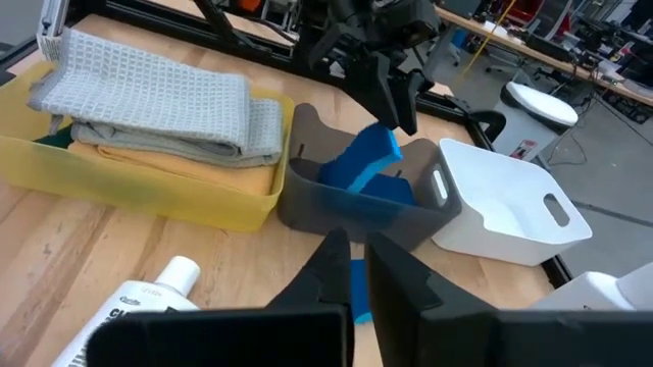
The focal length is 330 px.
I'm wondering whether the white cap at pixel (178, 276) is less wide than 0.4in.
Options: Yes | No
No
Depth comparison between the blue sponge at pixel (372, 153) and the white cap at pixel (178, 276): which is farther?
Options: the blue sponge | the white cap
the blue sponge
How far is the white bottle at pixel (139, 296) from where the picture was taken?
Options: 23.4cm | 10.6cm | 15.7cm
23.4cm
